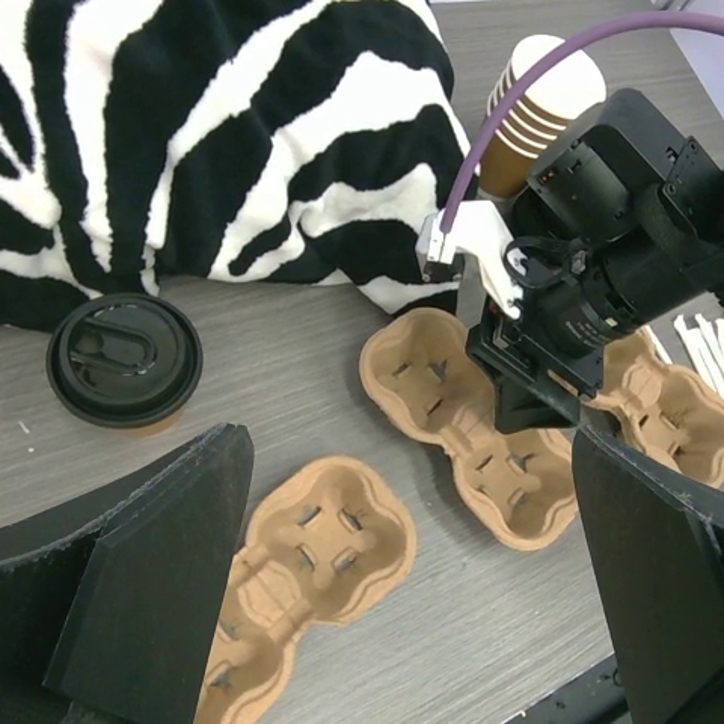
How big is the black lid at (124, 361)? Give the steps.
True size ≈ 8.3 cm
Edge pixels: (124, 294), (124, 427)
Size in pixels = 427 − 294 = 133 px
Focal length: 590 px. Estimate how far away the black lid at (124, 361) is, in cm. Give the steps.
Depth = focal length × true size ÷ size in pixels = 590 × 8.3 ÷ 133 = 36.8 cm
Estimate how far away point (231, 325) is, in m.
0.488
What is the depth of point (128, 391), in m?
0.352
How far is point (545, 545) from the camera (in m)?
0.459
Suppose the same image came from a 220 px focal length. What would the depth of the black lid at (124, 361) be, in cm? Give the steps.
Depth = focal length × true size ÷ size in pixels = 220 × 8.3 ÷ 133 = 13.7 cm
